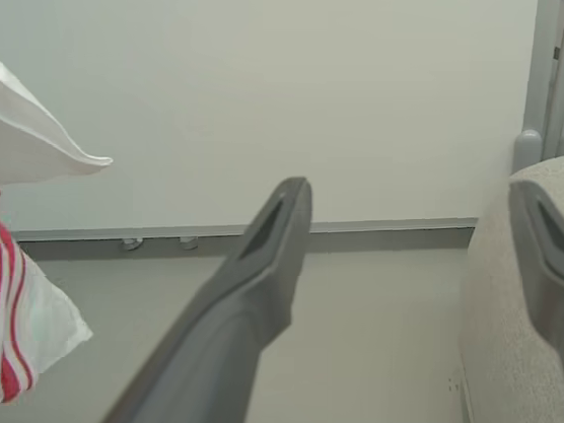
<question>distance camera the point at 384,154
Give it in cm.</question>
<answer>68.2</answer>
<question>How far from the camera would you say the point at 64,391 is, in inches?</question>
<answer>29.0</answer>
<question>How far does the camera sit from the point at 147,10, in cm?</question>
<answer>61.7</answer>
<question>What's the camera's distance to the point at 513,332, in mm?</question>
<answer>335</answer>
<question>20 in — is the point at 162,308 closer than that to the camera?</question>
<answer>nope</answer>
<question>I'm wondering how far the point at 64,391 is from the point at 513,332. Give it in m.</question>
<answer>0.608</answer>
